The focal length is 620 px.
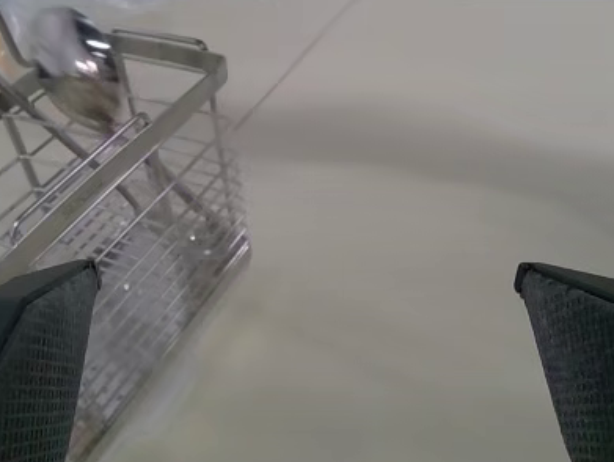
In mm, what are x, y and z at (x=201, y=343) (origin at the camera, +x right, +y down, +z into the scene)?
(-56, 60, 325)

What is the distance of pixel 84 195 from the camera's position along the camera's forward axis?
0.209 metres

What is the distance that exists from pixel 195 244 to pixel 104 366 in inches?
3.21

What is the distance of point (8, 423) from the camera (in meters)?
0.065

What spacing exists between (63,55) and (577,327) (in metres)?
0.216

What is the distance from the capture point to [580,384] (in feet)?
0.290

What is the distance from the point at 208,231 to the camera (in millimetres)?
342

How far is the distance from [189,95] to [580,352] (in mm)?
186

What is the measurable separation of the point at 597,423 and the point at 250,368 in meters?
0.242

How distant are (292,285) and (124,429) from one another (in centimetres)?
11.9

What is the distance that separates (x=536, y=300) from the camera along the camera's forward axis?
0.101 meters

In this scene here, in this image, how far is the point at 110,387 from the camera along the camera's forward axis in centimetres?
29.9

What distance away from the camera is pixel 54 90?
250 mm

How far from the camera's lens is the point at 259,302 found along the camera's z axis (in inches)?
13.50

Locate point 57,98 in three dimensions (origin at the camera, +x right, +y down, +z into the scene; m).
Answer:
(-0.105, -0.056, 0.253)

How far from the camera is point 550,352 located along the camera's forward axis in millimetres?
97

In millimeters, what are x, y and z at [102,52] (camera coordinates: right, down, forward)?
(-80, -70, 237)

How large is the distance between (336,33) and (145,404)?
403mm
